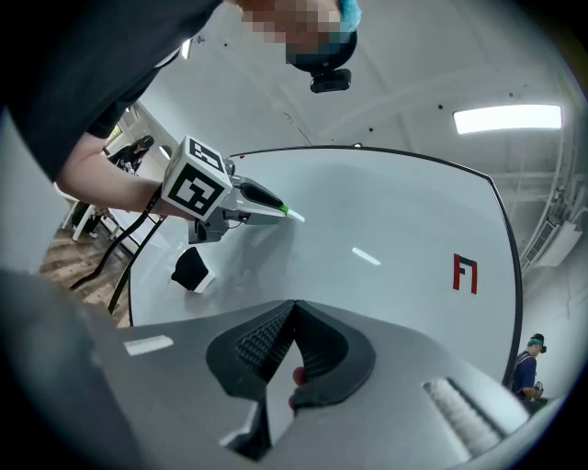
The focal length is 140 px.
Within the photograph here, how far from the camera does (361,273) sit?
183mm

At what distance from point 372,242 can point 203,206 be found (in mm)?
249

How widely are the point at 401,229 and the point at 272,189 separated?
320mm

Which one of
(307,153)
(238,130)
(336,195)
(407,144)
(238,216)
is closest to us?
(238,216)

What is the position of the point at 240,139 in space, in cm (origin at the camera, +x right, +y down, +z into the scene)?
(-121.8, -200.0, 256.9)

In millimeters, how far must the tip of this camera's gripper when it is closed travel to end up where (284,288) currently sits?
103

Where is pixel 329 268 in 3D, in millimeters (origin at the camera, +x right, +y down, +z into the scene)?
(49, 55, 202)

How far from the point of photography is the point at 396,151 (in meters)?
0.326

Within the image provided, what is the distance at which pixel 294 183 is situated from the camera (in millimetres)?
362

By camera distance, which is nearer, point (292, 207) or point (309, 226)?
point (309, 226)

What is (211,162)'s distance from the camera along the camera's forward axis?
0.492 feet

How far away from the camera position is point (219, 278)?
9.86 inches

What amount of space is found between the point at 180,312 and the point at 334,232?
367 mm

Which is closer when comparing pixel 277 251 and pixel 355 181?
pixel 277 251

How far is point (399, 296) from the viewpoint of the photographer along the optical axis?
0.484ft

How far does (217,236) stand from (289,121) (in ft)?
9.217

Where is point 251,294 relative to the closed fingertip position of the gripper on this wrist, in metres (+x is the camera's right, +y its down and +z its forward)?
(-0.068, 0.050, 0.106)

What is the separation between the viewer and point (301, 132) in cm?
229.9

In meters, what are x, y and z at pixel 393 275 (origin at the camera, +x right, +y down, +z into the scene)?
(0.135, 0.061, 0.165)

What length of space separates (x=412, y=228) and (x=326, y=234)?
14.9 centimetres

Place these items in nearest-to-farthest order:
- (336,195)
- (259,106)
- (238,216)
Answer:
1. (238,216)
2. (336,195)
3. (259,106)

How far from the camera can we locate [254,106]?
6.884 feet

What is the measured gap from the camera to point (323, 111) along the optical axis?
1.875 meters

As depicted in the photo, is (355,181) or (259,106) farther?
(259,106)

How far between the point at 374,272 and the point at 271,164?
0.482 meters

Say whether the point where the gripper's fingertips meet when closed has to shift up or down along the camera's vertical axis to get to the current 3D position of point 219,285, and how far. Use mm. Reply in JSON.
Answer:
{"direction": "down", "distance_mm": 51}

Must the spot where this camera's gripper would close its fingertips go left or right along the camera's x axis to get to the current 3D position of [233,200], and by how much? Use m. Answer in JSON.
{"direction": "left", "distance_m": 0.085}
